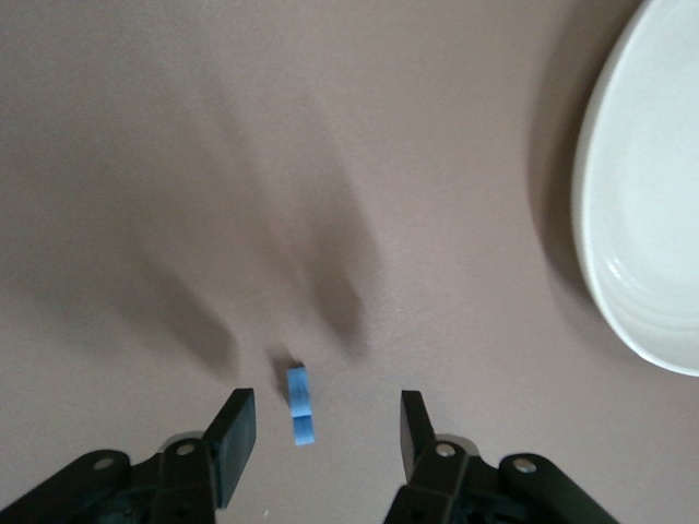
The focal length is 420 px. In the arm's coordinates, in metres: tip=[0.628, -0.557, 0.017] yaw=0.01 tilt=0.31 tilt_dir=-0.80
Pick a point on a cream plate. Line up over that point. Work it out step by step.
Cream plate: pixel (637, 158)
Where the gripper would land: (318, 392)
Gap right in the picture: about 0.143 m
Gap up in the picture: about 0.097 m
Picture right, in the arm's axes = (cos(yaw), sin(yaw)) = (cos(0.01), sin(0.01)) = (1.000, 0.010)
Picture up, in the arm's axes = (-sin(yaw), cos(yaw)) = (-0.010, 1.000)
Move = gap right * picture right + gap up * picture up = 0.143 * (1.000, 0.010) + 0.097 * (-0.010, 1.000) = (0.142, 0.098) m
Goal = tip + move = (0.628, -0.557) + (0.142, 0.098) = (0.770, -0.459) m
Length of the move = sqrt(0.142^2 + 0.098^2) = 0.173 m
Already lined up (within 0.02 m)? 0.173 >= 0.02, so no
